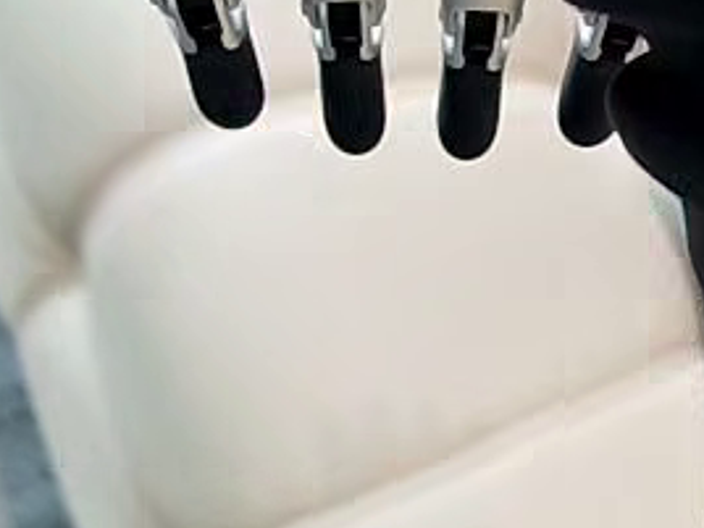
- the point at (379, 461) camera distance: 0.31 meters
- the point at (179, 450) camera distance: 0.34 meters
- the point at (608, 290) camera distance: 0.36 meters
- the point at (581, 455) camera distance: 0.32 meters
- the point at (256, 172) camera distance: 0.34 meters
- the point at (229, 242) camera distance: 0.34 meters
